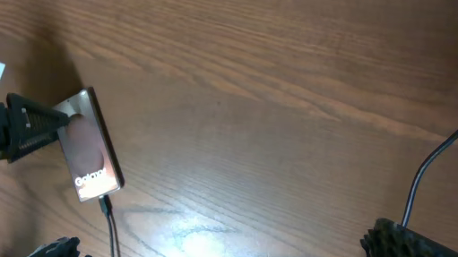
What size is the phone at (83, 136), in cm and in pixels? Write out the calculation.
Real span: about 15.9 cm
Opposite edges: (70, 97), (103, 195)
Span in pixels = sqrt((103 - 70)^2 + (195 - 97)^2) = 103 px
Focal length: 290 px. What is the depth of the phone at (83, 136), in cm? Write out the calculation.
Distance = focal length * real span / span in pixels = 290 * 15.9 / 103 = 44.8 cm
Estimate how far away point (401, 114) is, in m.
0.357
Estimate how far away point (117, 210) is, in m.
0.439
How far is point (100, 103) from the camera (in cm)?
44.8
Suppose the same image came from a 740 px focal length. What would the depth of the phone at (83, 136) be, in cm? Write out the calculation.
Distance = focal length * real span / span in pixels = 740 * 15.9 / 103 = 114.2 cm
